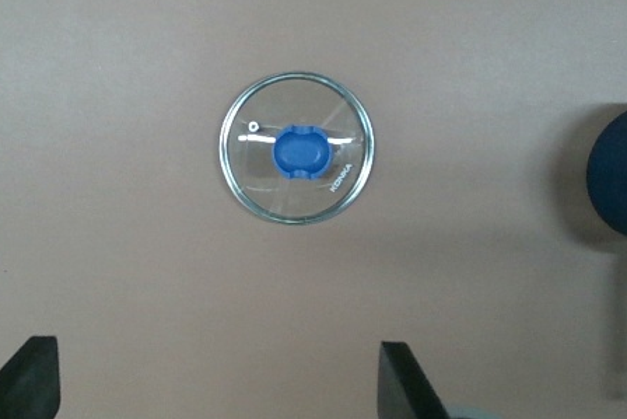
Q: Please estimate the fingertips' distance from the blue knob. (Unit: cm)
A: Roughly 41 cm.
